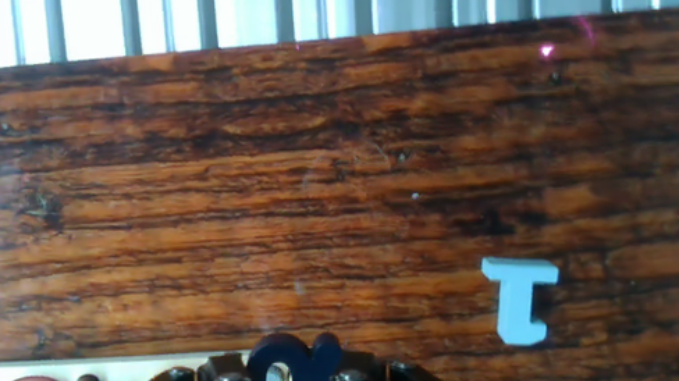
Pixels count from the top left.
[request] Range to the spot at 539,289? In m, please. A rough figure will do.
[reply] 0.33 metres
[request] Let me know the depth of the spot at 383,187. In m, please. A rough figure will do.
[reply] 0.33 metres
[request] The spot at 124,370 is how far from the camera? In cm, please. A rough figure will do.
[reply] 33 centimetres
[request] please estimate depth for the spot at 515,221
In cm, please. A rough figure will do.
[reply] 33 centimetres
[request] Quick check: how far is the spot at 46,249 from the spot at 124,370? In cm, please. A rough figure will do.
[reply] 8 centimetres
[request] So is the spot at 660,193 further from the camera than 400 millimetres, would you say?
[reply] No
